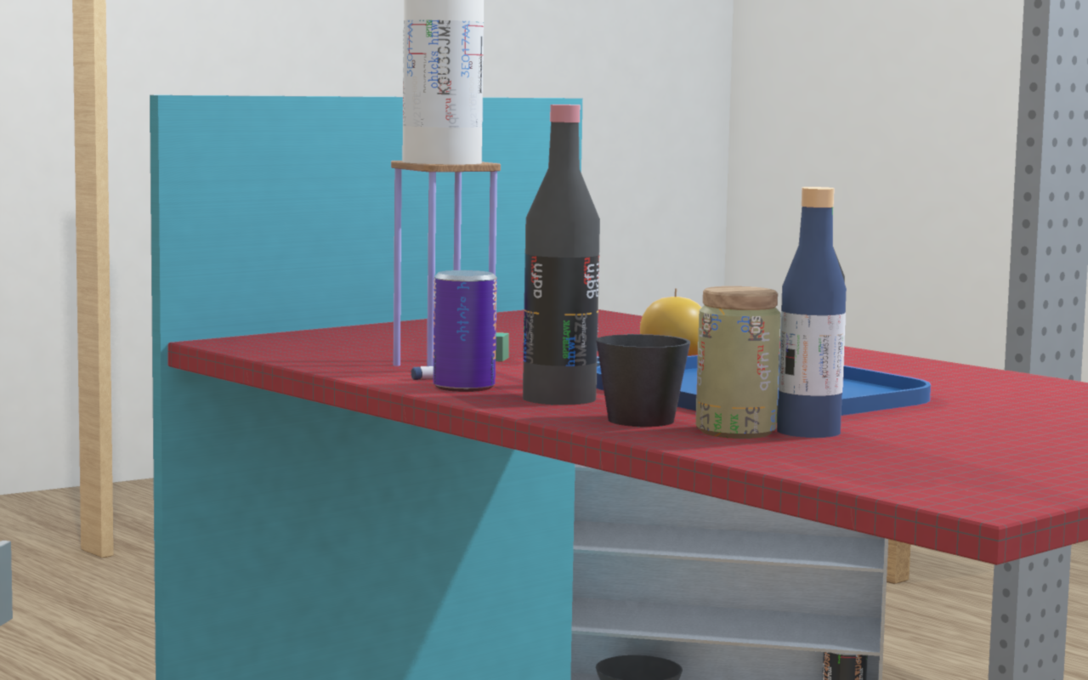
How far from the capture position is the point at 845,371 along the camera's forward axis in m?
2.098

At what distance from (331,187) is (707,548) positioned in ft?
3.433

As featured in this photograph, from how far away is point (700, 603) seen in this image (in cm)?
330.4

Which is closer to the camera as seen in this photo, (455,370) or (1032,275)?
(455,370)

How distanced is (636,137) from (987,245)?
1314 mm

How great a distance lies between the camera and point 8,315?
17.258 ft

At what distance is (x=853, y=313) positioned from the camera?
6183 millimetres

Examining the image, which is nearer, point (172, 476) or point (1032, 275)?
point (172, 476)

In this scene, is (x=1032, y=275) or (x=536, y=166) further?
(x=1032, y=275)

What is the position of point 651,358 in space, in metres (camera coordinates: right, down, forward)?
(0.101, 0.017, 1.784)

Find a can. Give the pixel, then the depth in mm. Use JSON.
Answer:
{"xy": [464, 331], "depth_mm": 1972}

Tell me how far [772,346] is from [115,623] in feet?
8.815

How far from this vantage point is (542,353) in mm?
1913

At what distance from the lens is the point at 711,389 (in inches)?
69.04

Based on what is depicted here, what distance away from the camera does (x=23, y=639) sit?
3.978m

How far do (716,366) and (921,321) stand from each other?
14.140ft

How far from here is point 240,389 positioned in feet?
7.808

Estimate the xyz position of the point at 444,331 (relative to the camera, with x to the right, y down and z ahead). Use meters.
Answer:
(-0.104, -0.009, 1.979)
